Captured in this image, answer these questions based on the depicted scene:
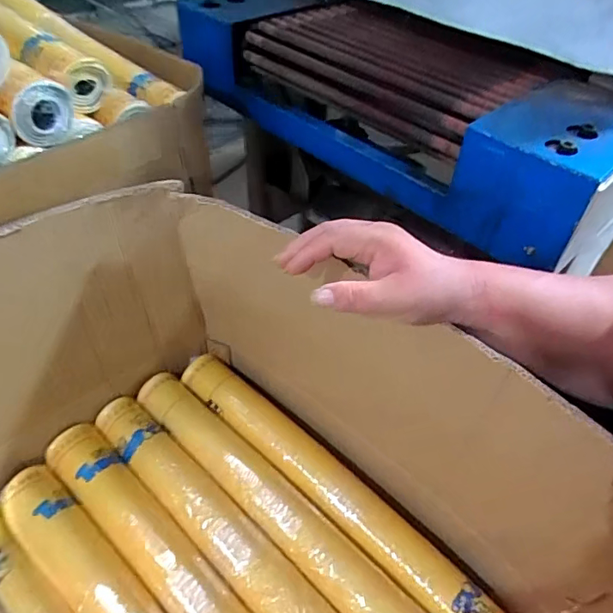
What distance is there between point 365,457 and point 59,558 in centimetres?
35.0

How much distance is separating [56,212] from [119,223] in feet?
0.190

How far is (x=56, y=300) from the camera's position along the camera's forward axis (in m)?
0.512

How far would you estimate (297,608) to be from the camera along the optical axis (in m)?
0.505

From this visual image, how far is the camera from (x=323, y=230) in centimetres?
37.5

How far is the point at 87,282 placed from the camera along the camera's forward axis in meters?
0.524

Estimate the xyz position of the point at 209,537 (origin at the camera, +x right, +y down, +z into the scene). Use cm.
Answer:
(-10.7, 25.4, 55.0)

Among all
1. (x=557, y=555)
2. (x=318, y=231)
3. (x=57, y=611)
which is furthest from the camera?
(x=57, y=611)

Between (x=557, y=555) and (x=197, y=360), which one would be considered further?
(x=197, y=360)

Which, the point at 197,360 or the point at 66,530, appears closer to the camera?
the point at 66,530

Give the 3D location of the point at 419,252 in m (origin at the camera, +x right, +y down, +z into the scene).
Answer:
(0.084, -0.040, 0.364)

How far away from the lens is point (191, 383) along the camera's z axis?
2.193 feet

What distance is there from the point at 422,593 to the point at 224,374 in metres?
0.350

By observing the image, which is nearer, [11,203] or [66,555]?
[11,203]

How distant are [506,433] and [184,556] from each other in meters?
0.364

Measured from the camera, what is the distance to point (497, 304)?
1.213 feet

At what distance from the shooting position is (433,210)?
57.1 cm

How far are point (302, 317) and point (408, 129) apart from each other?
0.257 meters

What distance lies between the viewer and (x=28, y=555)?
526 mm

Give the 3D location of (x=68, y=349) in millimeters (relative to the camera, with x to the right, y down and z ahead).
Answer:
(-273, 49, 563)

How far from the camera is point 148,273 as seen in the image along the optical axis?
0.558 metres

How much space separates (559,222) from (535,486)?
24.3cm

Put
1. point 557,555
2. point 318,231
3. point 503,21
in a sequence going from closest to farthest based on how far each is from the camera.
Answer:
point 318,231 < point 557,555 < point 503,21
